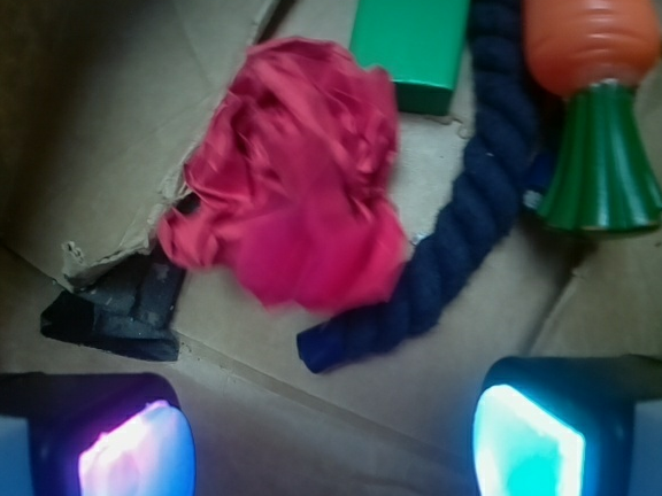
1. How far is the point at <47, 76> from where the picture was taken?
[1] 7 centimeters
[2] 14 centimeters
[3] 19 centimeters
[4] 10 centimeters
2
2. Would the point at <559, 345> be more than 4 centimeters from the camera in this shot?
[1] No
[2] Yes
2
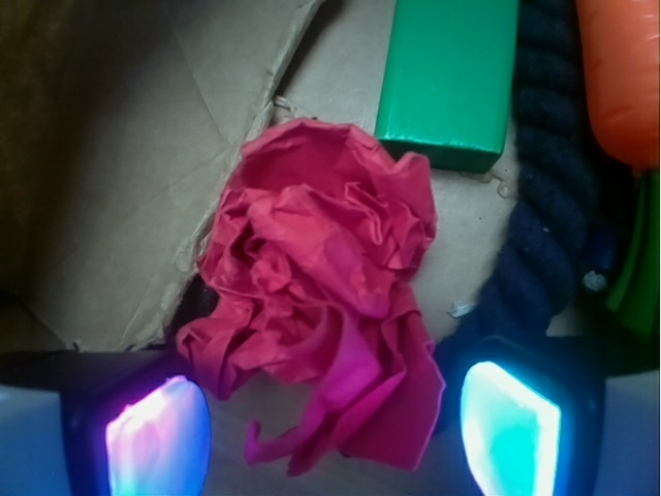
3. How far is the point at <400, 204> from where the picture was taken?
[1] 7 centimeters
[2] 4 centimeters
1
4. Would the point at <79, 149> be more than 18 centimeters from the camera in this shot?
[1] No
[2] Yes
1
